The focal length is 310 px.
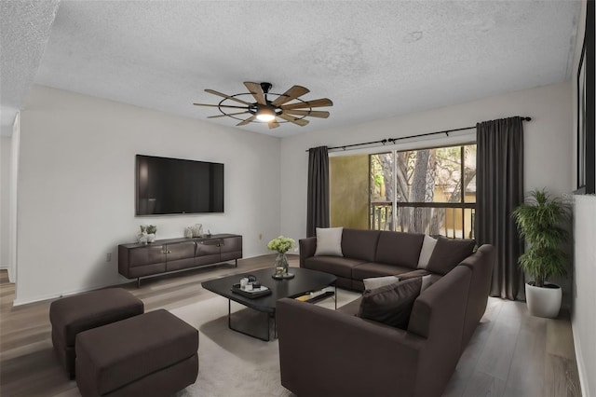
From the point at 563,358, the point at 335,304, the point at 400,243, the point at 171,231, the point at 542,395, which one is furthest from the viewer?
the point at 171,231

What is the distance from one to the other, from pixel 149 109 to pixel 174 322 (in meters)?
3.77

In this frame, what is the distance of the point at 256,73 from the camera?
11.1 ft

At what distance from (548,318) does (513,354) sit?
1.16 meters

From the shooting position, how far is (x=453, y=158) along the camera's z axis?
494 centimetres

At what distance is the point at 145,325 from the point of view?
6.78ft

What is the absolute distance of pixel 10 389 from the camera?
6.73 ft

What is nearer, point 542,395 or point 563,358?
point 542,395

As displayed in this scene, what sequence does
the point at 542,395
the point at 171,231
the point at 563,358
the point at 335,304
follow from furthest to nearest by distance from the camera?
the point at 171,231 → the point at 335,304 → the point at 563,358 → the point at 542,395

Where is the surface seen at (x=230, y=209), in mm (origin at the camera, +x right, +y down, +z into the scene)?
(-1301, 206, 6008)

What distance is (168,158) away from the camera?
5.00 meters

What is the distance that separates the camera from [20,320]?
10.5 ft

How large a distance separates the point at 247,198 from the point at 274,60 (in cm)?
359

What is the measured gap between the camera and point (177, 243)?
15.3ft

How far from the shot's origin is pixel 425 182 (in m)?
5.27

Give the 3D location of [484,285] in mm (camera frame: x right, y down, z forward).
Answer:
(1681, 784, 2807)

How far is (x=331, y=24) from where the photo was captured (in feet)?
8.13

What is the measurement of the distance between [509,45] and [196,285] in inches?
178

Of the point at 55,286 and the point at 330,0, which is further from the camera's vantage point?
the point at 55,286

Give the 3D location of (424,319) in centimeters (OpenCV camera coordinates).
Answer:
(61, 58, 150)

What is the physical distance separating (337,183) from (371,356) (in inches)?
200

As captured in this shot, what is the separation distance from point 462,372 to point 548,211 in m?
2.21

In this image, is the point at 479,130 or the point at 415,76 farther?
the point at 479,130
